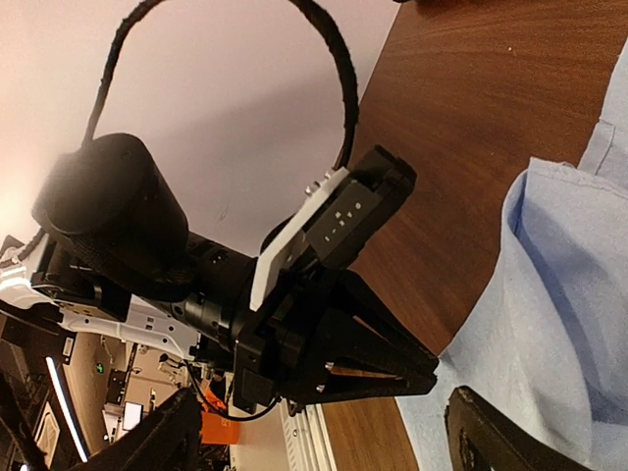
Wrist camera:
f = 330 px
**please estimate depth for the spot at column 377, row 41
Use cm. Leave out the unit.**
44

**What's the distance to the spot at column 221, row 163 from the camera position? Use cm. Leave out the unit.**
53

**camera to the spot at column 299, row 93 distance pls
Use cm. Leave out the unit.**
48

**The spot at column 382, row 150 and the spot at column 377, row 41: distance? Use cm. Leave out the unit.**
40

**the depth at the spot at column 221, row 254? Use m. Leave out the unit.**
0.19

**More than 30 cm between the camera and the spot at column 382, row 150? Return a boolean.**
False

